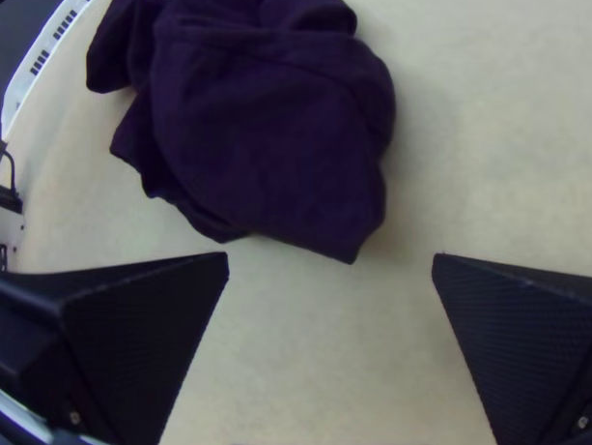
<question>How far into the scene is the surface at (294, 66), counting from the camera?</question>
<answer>It's 13.5 centimetres away.</answer>
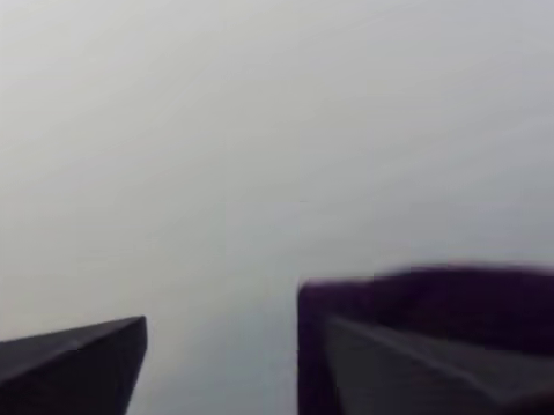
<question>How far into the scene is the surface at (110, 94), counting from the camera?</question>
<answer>It's 28.9 centimetres away.</answer>
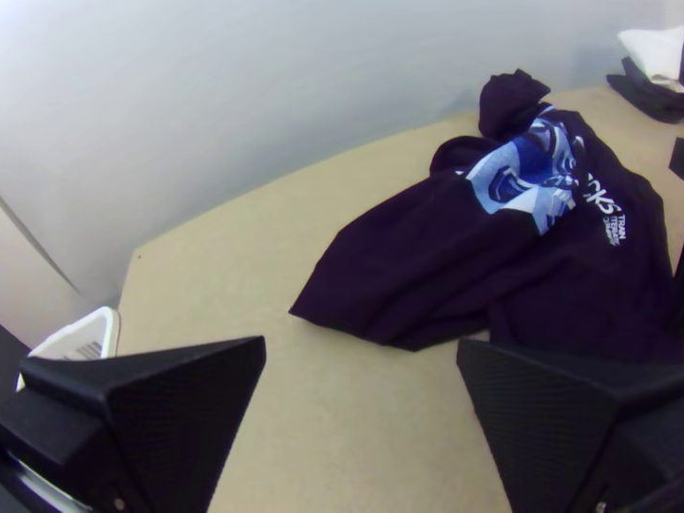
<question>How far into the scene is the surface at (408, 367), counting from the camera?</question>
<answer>It's 24.4 centimetres away.</answer>
